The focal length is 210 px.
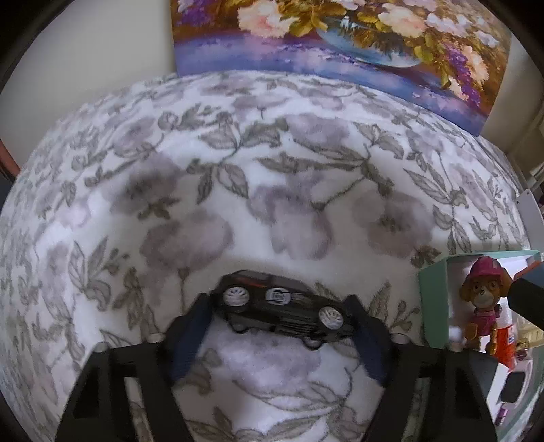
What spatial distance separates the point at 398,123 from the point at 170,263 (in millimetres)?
289

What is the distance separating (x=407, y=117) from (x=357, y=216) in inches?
8.34

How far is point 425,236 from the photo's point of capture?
14.0cm

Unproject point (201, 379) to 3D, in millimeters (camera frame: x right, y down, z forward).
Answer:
(-45, 84, 100)

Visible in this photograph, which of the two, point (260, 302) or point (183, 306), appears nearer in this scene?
point (260, 302)

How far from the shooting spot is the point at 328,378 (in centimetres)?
10.2

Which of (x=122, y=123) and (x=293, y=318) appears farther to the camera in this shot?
(x=122, y=123)

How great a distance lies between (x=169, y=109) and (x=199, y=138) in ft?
0.367

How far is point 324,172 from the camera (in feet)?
0.518

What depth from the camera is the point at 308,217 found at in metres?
0.143

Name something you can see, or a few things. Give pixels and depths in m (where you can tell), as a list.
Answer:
- painting [340,44]
- teal box [432,306]: 0.105 m

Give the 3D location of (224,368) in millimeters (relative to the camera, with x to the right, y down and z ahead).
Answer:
(-30, 76, 104)

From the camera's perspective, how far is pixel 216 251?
5.21 inches

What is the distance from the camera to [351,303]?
0.104 metres

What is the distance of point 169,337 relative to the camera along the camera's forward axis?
7.3 centimetres

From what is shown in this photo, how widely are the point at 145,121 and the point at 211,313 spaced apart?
248mm

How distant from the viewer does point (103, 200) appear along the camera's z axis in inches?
5.56

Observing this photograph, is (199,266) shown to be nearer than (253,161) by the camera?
Yes
